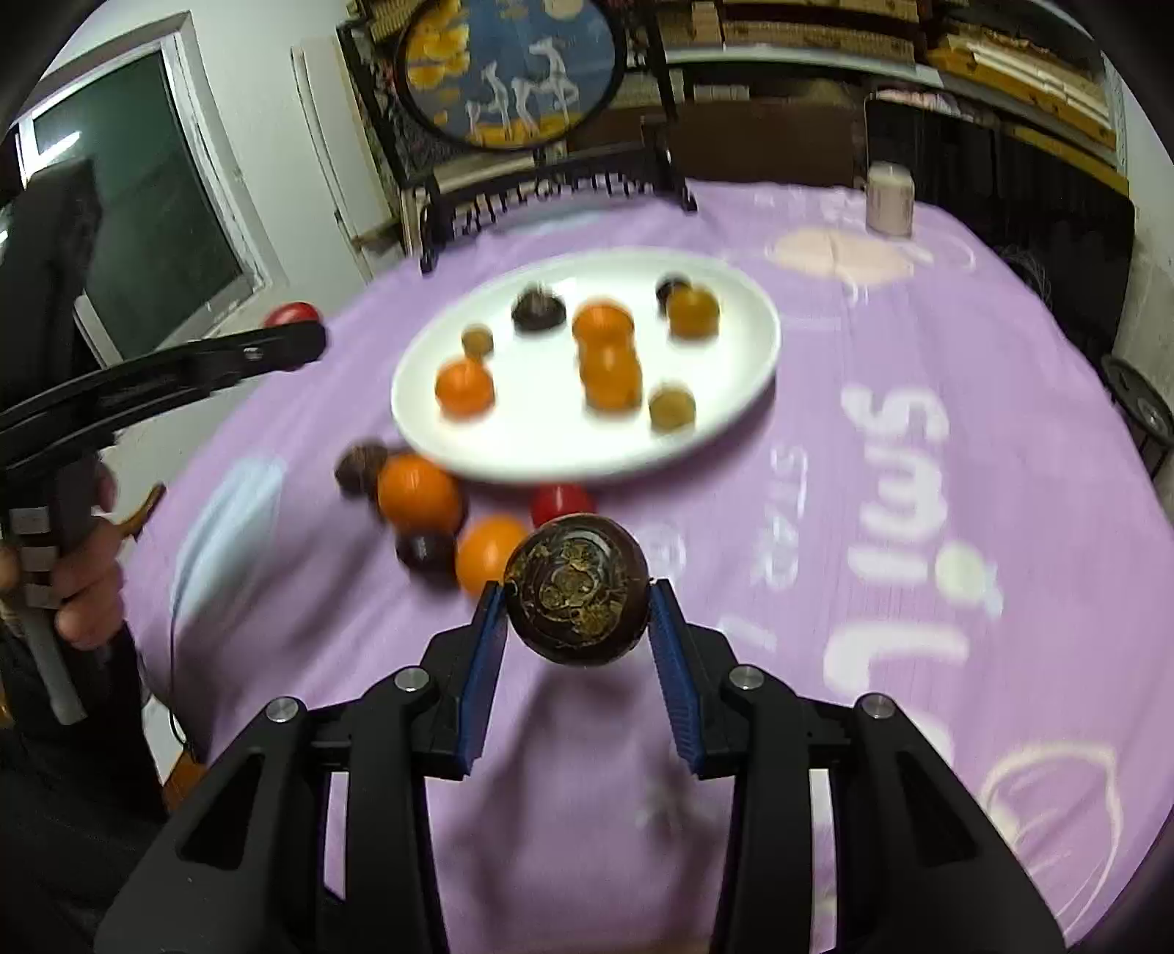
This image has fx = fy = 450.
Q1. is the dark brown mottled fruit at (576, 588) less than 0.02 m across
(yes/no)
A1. No

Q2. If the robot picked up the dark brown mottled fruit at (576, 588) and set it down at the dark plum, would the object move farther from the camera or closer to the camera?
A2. Farther

